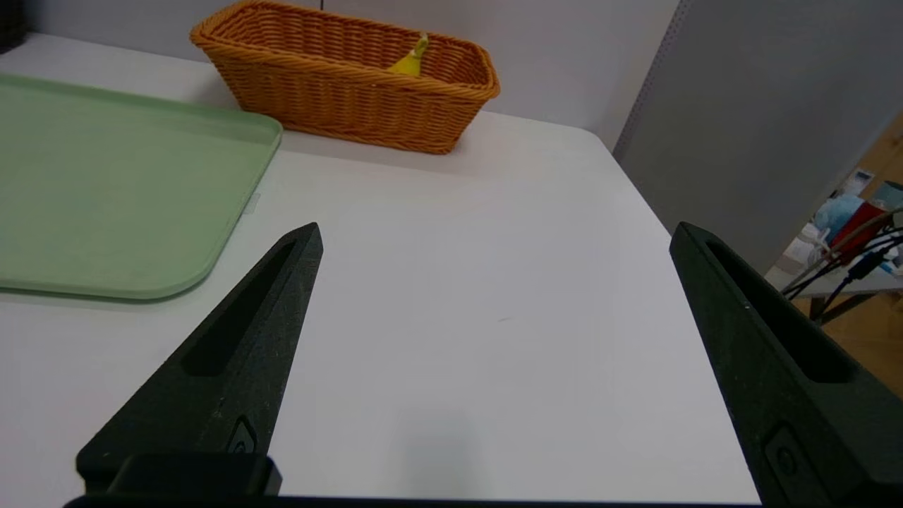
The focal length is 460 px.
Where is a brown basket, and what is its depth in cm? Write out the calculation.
Position in the image: (302, 58)
Edge pixels: (202, 49), (482, 105)
Span in pixels = √((482 − 202)² + (105 − 49)²) = 286 px
True span ≈ 25.6 cm
Depth = focal length × true span / span in pixels = 460 × 25.6 / 286 = 41.2 cm
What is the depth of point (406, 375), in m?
0.267
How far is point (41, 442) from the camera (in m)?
0.202
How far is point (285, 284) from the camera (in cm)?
9.6
